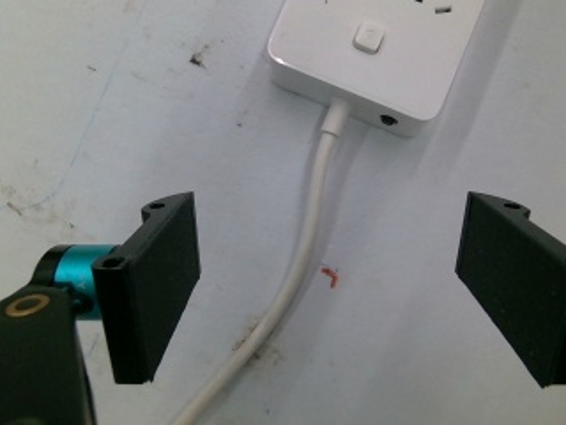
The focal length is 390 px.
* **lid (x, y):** No lid visible
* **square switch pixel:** <370, 38>
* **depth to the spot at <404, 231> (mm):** 199
